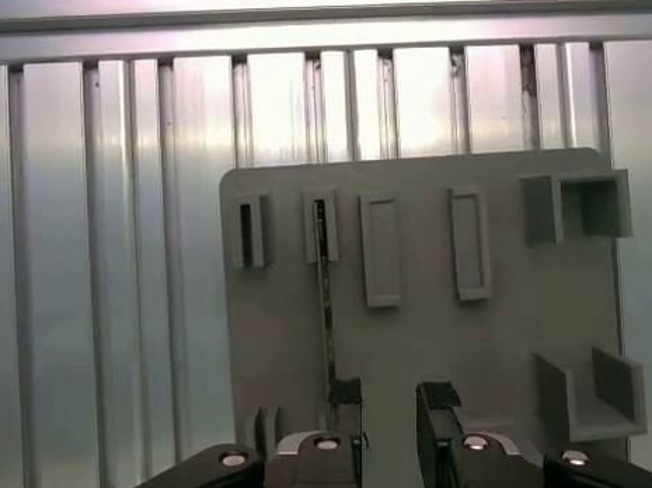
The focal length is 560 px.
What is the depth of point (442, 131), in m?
0.30
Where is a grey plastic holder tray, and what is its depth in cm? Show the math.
Location: (473, 265)
Edge pixels: (231, 349), (617, 324)
Size in pixels = √((617 − 231)² + (349 − 324)²) = 387 px
Real size ≈ 20.6 cm
Depth = focal length × real size ÷ size in pixels = 560 × 20.6 ÷ 387 = 29.8 cm
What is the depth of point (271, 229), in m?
0.29
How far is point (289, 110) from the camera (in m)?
0.30
